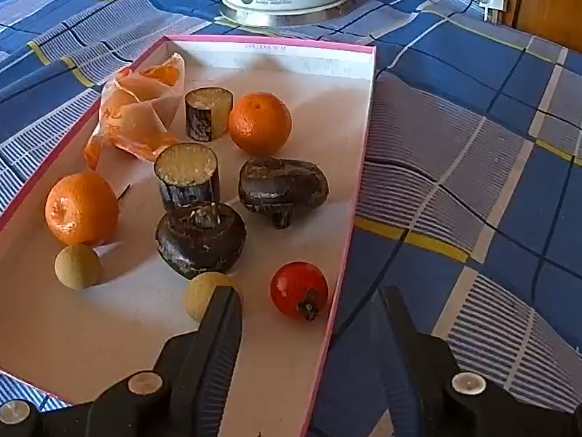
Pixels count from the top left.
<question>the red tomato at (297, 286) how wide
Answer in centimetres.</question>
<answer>My estimate is 2.6 centimetres.</answer>
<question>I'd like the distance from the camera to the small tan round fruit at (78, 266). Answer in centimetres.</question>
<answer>Around 19.8 centimetres.</answer>
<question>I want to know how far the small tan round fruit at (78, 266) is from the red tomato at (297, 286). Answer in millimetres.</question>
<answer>Straight line: 109 millimetres.</answer>
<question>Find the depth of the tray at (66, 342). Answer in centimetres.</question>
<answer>Maybe 18.7 centimetres.</answer>
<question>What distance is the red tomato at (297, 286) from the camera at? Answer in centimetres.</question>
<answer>The red tomato at (297, 286) sits about 19.0 centimetres away.</answer>
